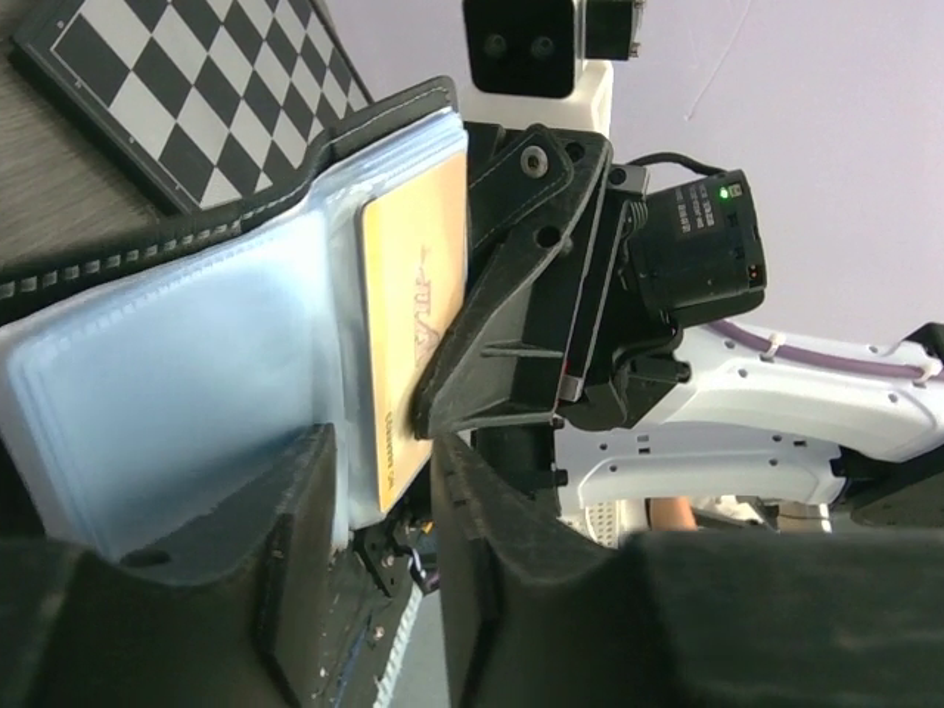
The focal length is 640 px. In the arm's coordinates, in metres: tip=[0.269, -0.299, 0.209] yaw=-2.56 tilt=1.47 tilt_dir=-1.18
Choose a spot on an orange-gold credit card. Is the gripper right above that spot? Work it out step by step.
Orange-gold credit card: pixel (415, 236)
Where the gripper would land: (362, 437)
Offset right in the picture ≈ -0.011 m (as if seen from straight overhead; perspective puts the point's pixel right of the landing spot)
Offset up in the picture ≈ 0.043 m
Picture right, in the arm's axes = (cos(yaw), sin(yaw)) = (cos(-2.56), sin(-2.56)) = (-0.836, -0.549)
Picture up, in the arm's axes = (-sin(yaw), cos(yaw)) = (0.549, -0.836)
Move = offset right × picture right + offset up × picture up = -0.011 × (-0.836, -0.549) + 0.043 × (0.549, -0.836) = (0.033, -0.030) m
Goal = tip + move = (0.269, -0.299) + (0.033, -0.030) = (0.302, -0.329) m
Length of the move = √(0.033² + (-0.030)²) = 0.045 m
Lined up (within 0.02 m)? 0.045 ≥ 0.02, so no
